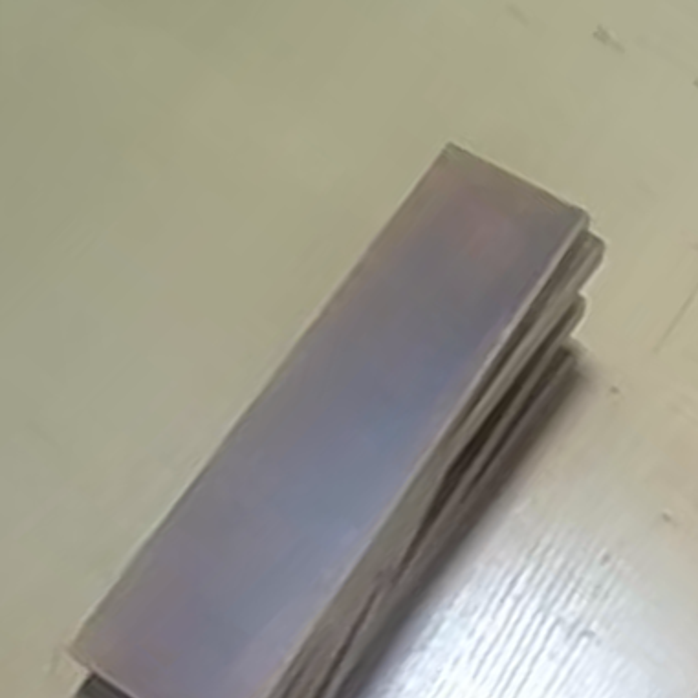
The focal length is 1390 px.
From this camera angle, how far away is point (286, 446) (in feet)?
1.547

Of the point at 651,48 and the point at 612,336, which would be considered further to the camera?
the point at 651,48

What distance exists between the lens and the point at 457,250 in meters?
0.491

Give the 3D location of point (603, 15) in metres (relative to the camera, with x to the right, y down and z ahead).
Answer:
(0.128, -0.168, 0.681)

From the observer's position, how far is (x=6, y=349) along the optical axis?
71.8 centimetres

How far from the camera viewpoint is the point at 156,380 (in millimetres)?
739

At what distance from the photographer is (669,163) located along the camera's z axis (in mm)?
634

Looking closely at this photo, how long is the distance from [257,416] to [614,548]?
6.81 inches

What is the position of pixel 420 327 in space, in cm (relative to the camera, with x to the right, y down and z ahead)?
(2.5, -0.8, 48.1)

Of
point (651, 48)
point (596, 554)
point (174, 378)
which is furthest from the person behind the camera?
point (174, 378)

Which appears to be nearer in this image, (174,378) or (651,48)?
(651,48)

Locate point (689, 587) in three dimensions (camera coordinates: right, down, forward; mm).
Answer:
(136, 94, 556)

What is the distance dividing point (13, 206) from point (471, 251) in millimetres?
325

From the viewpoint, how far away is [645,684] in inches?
21.45

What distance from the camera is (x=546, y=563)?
566 millimetres

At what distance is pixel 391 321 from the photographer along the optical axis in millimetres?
485

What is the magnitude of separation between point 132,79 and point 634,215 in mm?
289

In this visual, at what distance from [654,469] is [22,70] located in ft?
1.299

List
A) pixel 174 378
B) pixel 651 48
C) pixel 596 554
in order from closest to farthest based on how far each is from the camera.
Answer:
pixel 596 554 < pixel 651 48 < pixel 174 378

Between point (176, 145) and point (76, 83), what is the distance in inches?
2.68

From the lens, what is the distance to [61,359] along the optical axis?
0.722 m

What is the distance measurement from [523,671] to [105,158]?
353 millimetres
